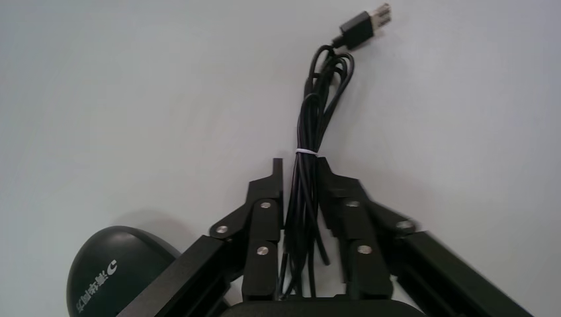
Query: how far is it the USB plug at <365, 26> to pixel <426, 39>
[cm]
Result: Just about 4.1 cm.
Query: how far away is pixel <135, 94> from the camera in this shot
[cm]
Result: I'd estimate 19.9 cm.
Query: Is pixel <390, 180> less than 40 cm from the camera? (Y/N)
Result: Y
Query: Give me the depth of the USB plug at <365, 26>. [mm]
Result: Depth: 161 mm.
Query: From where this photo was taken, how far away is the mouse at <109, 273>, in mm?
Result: Roughly 158 mm.
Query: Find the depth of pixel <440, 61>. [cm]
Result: I'd say 16.7 cm.
